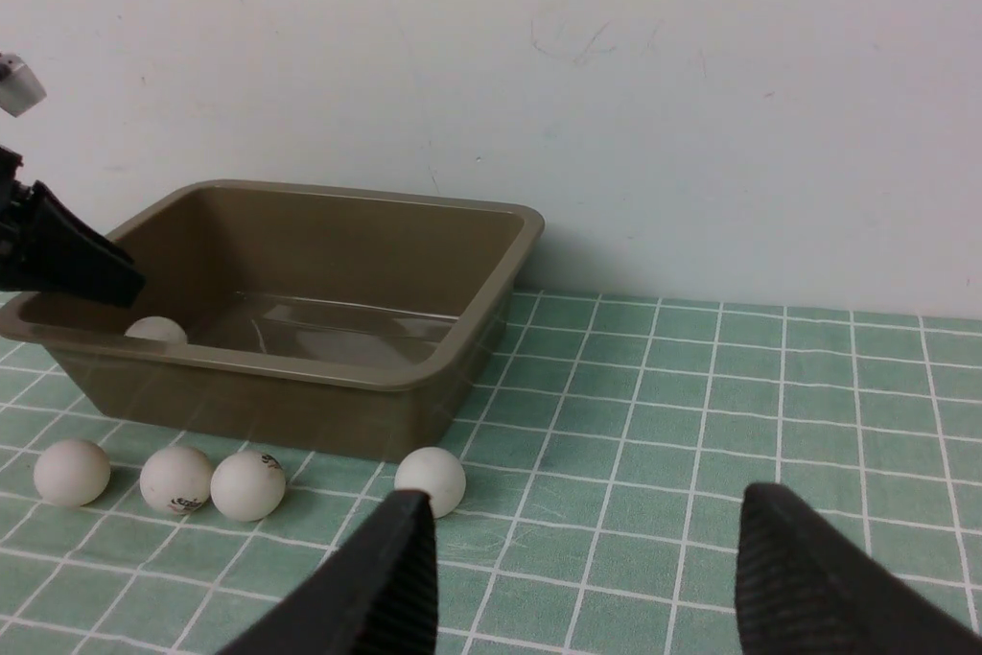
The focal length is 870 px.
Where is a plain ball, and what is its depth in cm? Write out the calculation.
Location: (71, 466)
Endpoints: (72, 439), (72, 506)
Span in pixels = 506 - 439 = 67 px
Real span ≈ 3.9 cm
Distance from the camera = focal length * real span / span in pixels = 870 * 3.9 / 67 = 50.6 cm
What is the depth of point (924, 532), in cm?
47.5
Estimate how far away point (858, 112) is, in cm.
58.0
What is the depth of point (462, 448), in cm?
55.5
